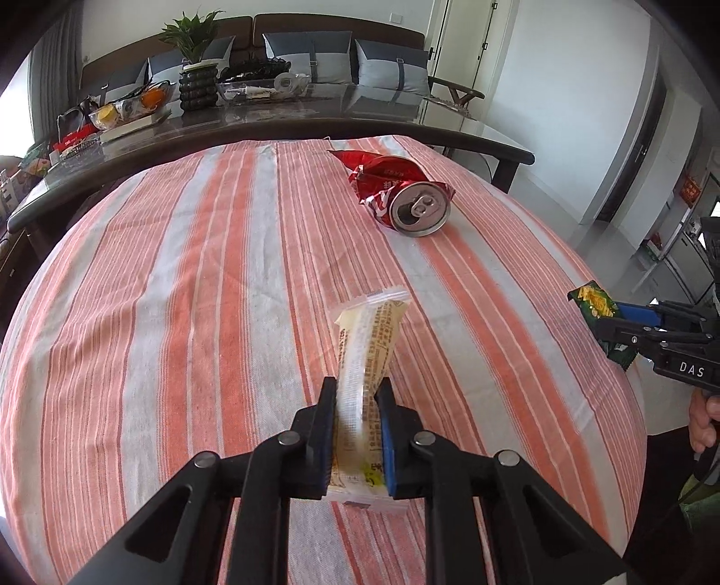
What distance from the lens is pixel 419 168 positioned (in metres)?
0.21

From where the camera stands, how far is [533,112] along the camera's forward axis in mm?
1567

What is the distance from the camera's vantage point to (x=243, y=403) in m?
0.12

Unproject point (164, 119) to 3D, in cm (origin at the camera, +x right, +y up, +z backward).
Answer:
(-45.0, 45.3, -41.5)

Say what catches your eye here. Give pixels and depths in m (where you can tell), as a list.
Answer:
- dark glass-topped table [315,122]
- crushed red can [419,209]: 0.211 m
- packet [592,302]: 0.157 m
- red wrapper [383,169]: 0.205 m
- pale yellow snack wrapper [369,333]: 0.109 m
- striped tablecloth [180,270]: 0.170 m

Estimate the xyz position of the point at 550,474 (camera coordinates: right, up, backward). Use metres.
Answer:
(0.117, -0.098, -0.111)

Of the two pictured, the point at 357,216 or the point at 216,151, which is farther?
the point at 216,151

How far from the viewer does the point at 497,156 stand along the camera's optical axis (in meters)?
0.54

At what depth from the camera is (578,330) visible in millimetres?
187

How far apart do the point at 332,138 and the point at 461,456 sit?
464 mm

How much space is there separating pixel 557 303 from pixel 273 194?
0.29m

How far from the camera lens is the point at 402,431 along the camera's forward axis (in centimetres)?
7.9

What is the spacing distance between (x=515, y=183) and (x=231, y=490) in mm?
2380

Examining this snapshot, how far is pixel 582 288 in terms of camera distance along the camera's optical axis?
0.17 m

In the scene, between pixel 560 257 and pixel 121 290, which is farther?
pixel 560 257

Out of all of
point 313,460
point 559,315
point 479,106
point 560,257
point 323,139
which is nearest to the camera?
point 313,460

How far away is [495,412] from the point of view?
5.37 inches

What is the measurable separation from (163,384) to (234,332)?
0.05 meters
